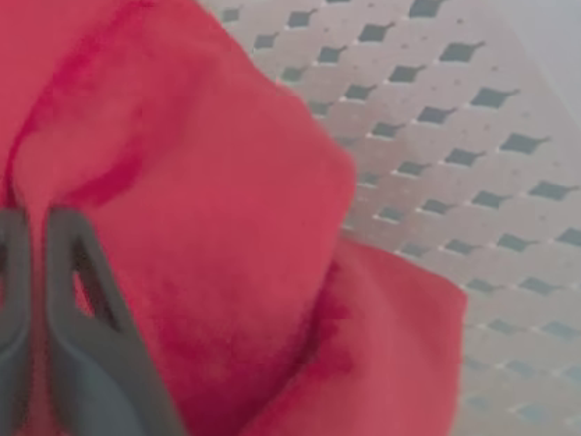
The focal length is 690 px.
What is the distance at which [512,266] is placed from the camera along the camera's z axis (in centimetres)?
17.9

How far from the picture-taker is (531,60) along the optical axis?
144mm

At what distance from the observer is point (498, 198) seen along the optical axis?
169 mm

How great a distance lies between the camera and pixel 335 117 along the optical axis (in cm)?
17.7
